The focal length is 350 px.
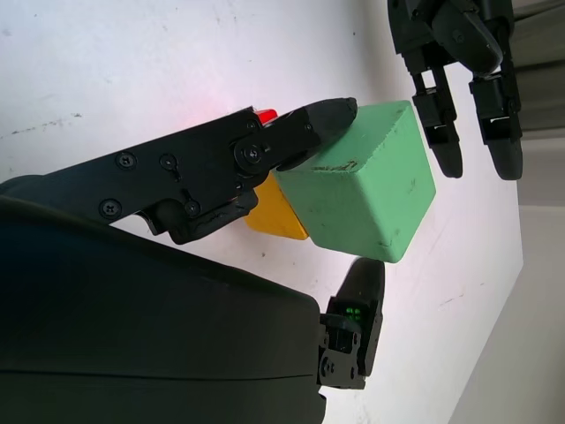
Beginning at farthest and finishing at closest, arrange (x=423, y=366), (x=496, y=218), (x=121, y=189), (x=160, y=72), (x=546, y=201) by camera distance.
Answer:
(x=546, y=201)
(x=496, y=218)
(x=423, y=366)
(x=160, y=72)
(x=121, y=189)

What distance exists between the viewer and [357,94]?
35.4 centimetres

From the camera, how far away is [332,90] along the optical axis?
1.072 ft

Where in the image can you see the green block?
[366,181]

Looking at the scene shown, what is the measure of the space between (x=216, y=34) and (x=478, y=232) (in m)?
0.599

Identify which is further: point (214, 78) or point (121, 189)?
point (214, 78)

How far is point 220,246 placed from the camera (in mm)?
259

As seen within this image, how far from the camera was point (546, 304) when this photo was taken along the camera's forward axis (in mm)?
851

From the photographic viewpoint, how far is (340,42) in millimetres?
329

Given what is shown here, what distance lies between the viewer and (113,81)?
0.197 m

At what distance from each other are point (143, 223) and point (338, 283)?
21.4 centimetres

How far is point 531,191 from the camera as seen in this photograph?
1.229 metres

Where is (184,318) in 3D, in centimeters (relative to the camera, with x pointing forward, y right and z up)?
(6.4, -1.9, -1.9)

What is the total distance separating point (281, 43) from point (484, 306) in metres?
0.673

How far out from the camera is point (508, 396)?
2.314ft

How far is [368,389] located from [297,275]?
0.685 ft

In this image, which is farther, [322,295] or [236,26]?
[322,295]

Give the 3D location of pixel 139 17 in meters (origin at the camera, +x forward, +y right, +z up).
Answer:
(0.203, -0.089, 0.116)
